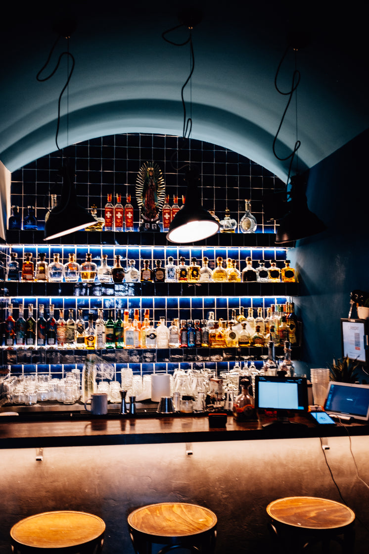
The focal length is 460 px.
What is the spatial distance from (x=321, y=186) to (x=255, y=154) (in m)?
0.96

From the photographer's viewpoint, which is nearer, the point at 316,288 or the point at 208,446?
the point at 208,446

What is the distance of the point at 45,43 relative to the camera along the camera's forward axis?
9.39 ft

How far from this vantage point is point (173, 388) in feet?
11.4

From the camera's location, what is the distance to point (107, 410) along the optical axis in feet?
9.82

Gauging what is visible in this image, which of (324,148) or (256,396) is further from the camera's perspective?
(324,148)

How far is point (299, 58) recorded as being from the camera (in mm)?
3115

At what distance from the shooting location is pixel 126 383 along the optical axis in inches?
132

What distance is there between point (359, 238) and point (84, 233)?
103 inches

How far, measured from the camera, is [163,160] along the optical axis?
205 inches

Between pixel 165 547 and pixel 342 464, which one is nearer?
pixel 165 547

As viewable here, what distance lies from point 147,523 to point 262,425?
0.89 m

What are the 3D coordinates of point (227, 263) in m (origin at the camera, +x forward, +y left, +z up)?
(5.14, -0.48, 0.15)

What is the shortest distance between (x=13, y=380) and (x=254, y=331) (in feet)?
8.24

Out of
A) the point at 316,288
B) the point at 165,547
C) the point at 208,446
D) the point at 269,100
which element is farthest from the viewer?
the point at 316,288

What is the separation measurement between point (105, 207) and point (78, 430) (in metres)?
2.80

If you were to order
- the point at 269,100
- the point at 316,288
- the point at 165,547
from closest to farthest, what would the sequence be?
the point at 165,547, the point at 269,100, the point at 316,288

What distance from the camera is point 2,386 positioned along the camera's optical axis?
11.9 ft

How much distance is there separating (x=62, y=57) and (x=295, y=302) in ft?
11.2

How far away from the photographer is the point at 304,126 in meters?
4.17

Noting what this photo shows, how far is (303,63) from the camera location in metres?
3.17

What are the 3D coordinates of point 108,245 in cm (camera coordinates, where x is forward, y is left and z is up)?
(479, 79, 32)

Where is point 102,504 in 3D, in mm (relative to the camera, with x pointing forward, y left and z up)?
(2650, 470, -1299)
